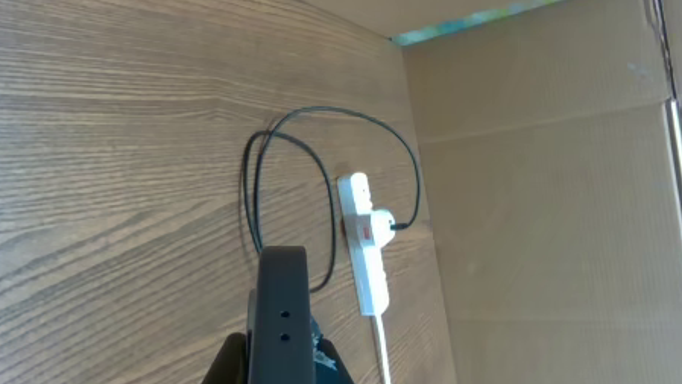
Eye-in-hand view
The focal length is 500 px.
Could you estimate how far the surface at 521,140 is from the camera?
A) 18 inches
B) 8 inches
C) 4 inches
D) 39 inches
D
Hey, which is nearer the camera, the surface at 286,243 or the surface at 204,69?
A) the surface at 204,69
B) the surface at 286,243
A
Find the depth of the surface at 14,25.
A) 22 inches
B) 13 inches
B
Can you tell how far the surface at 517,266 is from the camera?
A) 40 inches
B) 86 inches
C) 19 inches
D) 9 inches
A
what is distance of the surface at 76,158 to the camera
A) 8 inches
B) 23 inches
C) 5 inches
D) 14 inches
D
